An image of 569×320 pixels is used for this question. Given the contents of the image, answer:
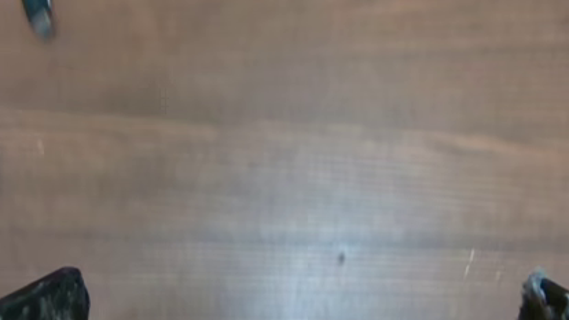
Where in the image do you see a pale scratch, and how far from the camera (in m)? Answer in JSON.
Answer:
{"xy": [470, 261], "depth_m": 0.276}

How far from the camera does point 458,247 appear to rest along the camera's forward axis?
10.97 inches

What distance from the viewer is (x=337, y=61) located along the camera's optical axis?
0.321 metres

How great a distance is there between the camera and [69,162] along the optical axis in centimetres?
27.2

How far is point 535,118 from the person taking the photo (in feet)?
1.055

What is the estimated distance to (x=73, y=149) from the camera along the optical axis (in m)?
0.276

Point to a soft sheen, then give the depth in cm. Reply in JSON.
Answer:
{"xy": [279, 289], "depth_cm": 25.8}

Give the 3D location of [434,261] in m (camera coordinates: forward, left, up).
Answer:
(0.274, -0.093, -0.063)

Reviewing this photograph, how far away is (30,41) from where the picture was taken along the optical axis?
0.983 feet

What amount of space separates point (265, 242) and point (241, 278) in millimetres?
25

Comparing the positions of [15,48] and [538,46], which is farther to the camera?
[538,46]

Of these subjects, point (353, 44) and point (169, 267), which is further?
point (353, 44)

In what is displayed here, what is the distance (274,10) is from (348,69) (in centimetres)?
7.3

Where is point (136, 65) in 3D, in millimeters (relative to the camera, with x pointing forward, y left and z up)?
(302, 99, 64)

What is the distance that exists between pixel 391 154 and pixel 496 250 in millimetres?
91

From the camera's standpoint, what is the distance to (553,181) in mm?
303

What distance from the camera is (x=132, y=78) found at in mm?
298

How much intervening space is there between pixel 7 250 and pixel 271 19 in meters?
0.222
